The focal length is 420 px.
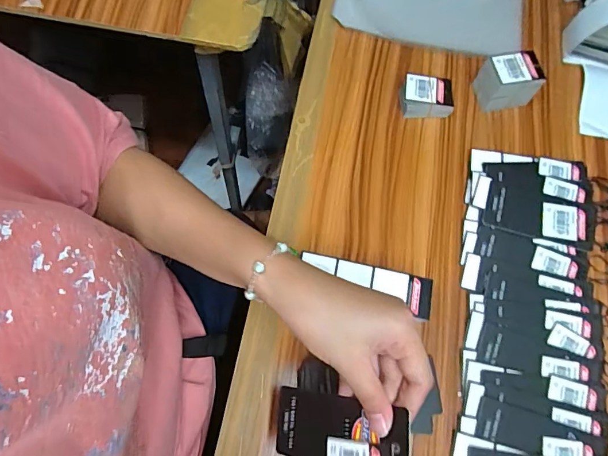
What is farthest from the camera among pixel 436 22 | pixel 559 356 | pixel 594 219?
pixel 436 22

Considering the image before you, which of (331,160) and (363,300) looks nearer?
(363,300)

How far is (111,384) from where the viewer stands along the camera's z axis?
26.0 cm

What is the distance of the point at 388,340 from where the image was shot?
26.5 centimetres

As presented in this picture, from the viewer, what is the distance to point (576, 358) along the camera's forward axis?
1.310ft

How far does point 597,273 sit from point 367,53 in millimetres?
341

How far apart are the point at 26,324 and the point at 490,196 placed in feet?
1.384

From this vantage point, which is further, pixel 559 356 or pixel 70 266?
pixel 559 356

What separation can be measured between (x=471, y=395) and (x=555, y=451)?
0.252ft

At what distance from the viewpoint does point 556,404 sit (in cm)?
38.3

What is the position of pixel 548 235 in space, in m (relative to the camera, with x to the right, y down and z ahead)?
(0.244, 0.007, 0.440)

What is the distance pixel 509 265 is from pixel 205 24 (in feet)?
1.457

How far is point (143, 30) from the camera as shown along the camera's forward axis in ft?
1.637

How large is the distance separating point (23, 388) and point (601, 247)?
50.8cm

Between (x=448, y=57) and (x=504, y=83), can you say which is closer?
(x=504, y=83)

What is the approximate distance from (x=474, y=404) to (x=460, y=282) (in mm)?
111

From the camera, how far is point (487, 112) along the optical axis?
50.0cm

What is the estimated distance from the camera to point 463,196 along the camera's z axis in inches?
18.00

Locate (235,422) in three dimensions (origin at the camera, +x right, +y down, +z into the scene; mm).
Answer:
(-62, 173, 367)

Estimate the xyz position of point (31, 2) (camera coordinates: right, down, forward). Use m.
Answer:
(-0.341, -0.281, 0.498)

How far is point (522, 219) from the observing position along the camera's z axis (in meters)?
0.445

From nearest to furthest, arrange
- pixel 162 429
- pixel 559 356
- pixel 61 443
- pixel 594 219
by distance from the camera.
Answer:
1. pixel 61 443
2. pixel 162 429
3. pixel 559 356
4. pixel 594 219

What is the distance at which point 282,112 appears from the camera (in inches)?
28.81
